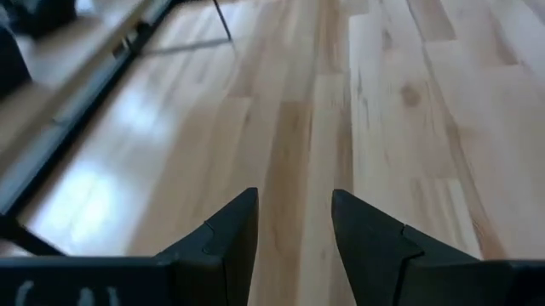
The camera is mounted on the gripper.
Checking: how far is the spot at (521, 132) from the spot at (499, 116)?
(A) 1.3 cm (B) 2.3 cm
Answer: B
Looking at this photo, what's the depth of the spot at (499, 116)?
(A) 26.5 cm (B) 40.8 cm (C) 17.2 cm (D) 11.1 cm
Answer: A
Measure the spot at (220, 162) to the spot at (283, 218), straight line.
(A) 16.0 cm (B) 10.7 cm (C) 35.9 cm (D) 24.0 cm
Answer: B
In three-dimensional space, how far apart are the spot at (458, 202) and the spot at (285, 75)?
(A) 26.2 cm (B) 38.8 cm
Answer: A
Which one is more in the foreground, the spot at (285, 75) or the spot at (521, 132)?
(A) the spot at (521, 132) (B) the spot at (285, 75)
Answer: A
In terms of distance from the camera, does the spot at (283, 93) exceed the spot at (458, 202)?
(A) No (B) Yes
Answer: B
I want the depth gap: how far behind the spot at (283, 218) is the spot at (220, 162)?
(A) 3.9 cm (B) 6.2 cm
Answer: B
